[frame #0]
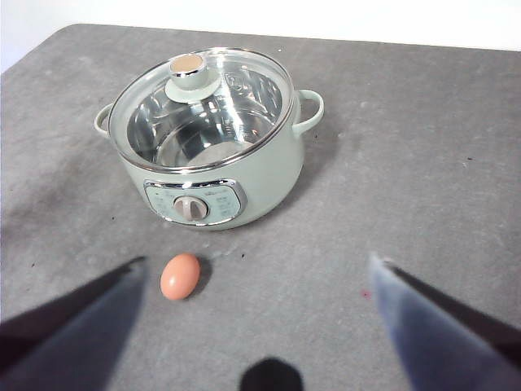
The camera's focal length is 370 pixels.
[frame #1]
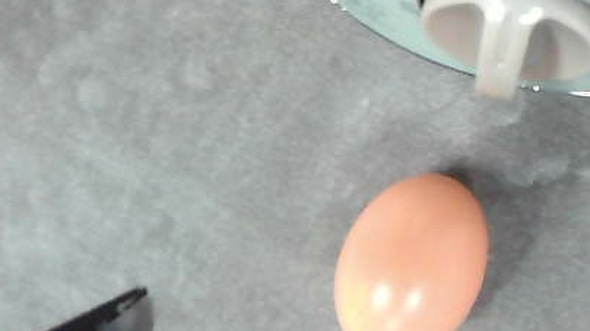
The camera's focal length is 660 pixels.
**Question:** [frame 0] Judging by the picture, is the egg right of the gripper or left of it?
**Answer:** Left.

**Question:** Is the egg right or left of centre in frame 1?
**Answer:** Right.

